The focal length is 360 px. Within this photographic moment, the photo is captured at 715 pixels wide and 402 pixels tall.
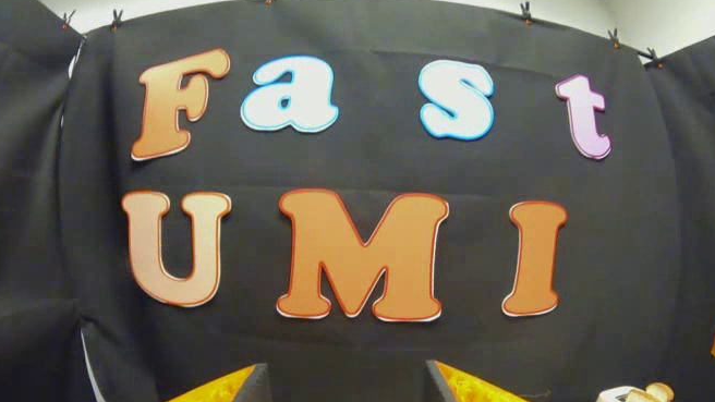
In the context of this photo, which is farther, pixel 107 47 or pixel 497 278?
pixel 107 47

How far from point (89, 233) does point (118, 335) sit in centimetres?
33.5

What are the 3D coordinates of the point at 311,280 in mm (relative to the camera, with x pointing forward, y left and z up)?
(688, 94, -184)

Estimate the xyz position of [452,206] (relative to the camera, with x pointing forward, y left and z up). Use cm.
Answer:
(69.8, -19.6, -1.1)

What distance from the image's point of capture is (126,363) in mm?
736

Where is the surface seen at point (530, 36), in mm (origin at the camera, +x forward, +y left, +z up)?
(766, -470, 518)

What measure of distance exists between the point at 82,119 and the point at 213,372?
0.887 meters

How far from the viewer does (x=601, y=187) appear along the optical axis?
679 mm

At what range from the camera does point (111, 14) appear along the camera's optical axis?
801 millimetres

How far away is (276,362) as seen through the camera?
0.678 m

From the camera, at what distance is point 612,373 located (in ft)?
1.897

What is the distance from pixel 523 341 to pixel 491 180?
1.348ft

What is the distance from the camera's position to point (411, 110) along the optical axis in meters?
0.738

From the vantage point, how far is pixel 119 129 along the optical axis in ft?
2.501

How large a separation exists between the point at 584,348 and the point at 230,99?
1.067m

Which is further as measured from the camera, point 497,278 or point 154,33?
point 154,33

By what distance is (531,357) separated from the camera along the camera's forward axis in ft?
2.091

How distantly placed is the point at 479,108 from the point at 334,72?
34.1cm

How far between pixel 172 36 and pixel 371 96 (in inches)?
24.17

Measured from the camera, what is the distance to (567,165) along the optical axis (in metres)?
0.699

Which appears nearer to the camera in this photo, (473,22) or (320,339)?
(320,339)
